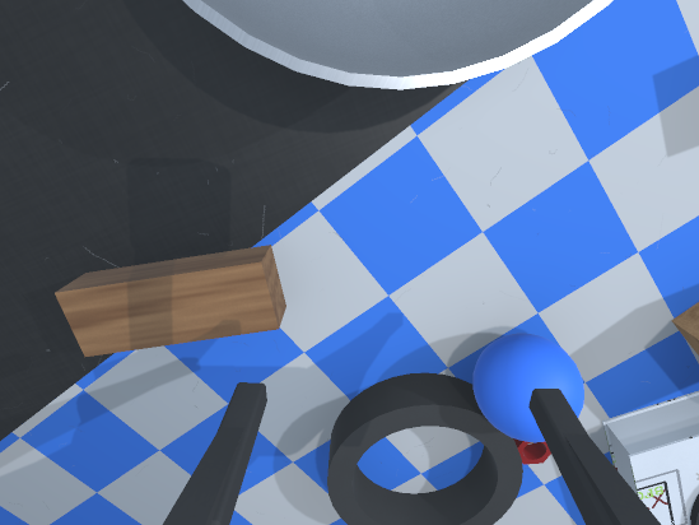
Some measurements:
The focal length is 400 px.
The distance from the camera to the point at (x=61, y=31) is 16 cm.
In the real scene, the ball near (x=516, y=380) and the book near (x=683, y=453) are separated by 11 cm, point to point.
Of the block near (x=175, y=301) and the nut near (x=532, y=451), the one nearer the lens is the block.
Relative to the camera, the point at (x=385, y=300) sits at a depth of 20 cm.
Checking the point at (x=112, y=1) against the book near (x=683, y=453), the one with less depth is the point at (x=112, y=1).
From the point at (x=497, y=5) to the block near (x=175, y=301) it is 17 cm.
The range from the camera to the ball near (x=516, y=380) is 17 cm.
